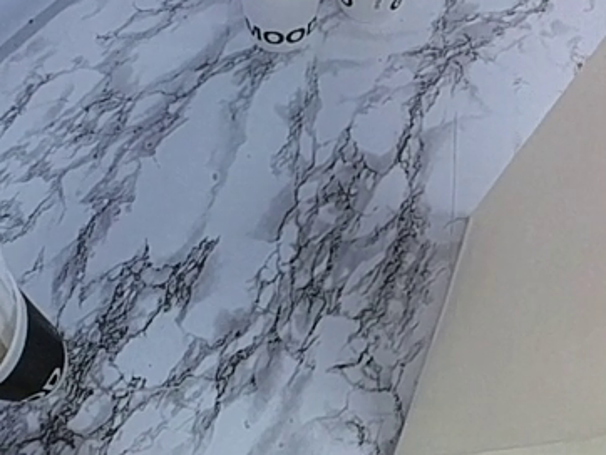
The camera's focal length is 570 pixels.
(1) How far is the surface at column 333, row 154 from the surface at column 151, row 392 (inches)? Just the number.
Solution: 9
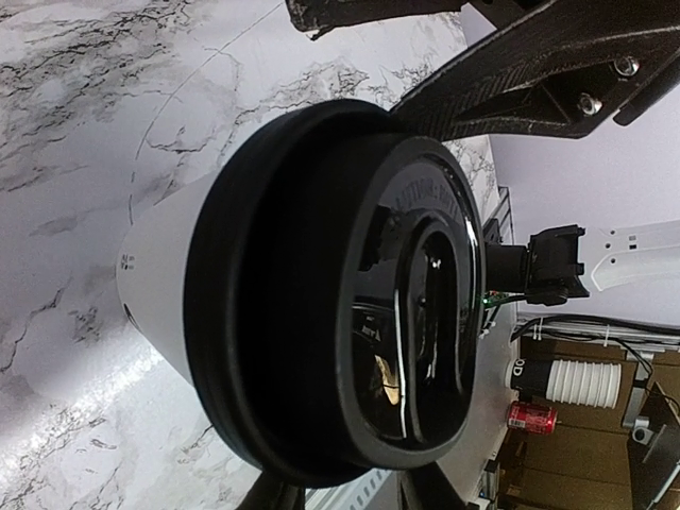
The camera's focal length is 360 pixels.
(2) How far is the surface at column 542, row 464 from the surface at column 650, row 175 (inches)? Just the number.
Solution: 134
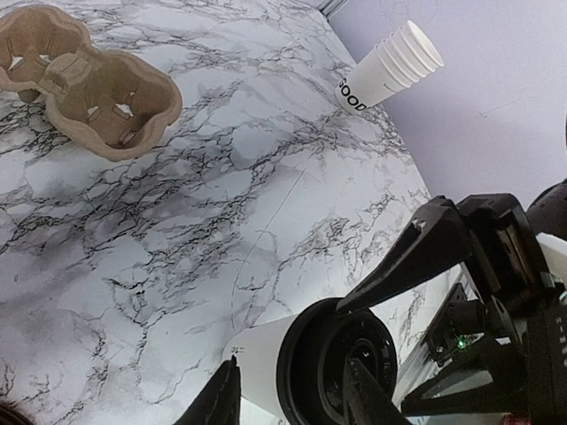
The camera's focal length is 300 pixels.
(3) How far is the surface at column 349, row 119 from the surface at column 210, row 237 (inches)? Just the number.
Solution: 13
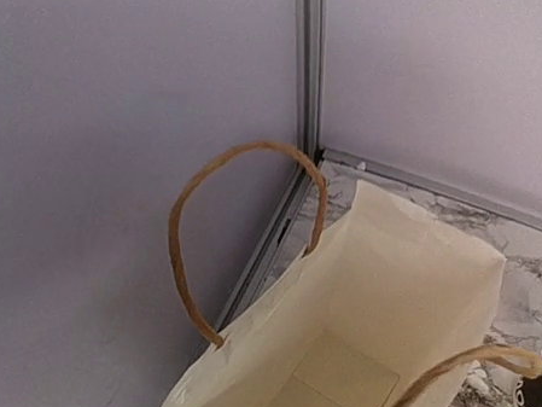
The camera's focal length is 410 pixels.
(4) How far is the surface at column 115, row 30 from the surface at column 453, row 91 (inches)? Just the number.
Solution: 17
